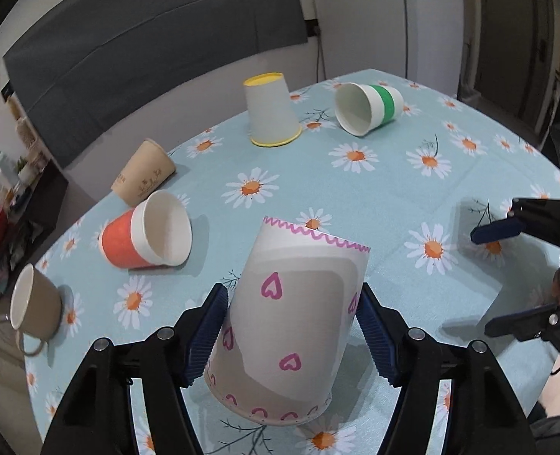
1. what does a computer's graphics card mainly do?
Renders images for display
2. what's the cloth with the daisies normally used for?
It's used to cover and protect a table.
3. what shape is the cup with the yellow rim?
It's round and tapered, like a cone with the tip cut off.
4. From the camera, how far is the tan printed cup seen at <145, 173>? Use a full sentence.
The tan printed cup seen at <145, 173> lies at roughly 10.8 inches from the camera.
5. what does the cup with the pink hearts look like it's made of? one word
Paper
